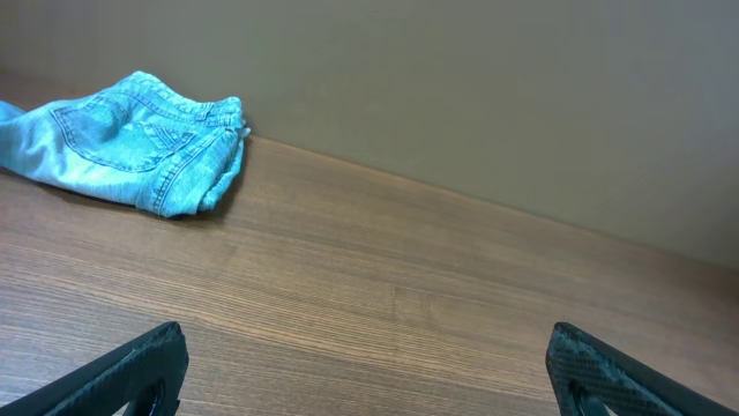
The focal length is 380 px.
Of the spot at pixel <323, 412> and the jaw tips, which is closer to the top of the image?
The jaw tips.

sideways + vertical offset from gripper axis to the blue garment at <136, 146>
Left 26.4 cm, down 4.9 cm.

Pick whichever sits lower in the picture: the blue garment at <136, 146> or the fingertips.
The fingertips.

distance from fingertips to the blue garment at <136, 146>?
43.1 cm.

